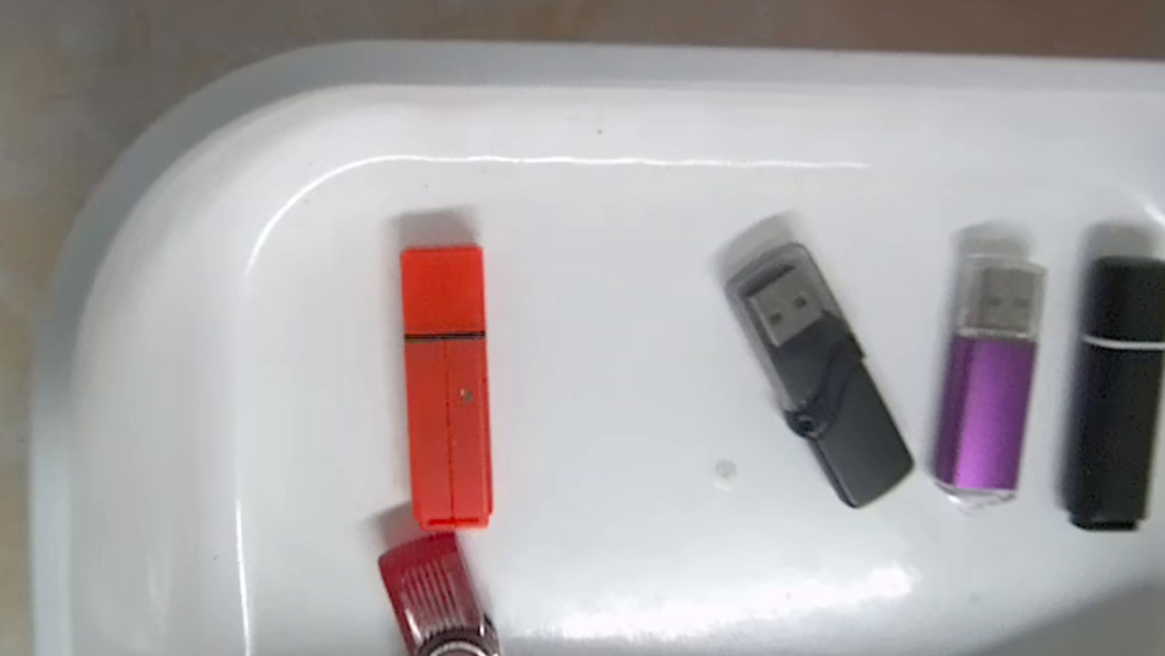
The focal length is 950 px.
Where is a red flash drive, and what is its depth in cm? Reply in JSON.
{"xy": [439, 272], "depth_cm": 20.2}
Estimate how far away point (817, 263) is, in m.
0.21
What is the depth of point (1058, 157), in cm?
21.3
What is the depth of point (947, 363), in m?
0.21
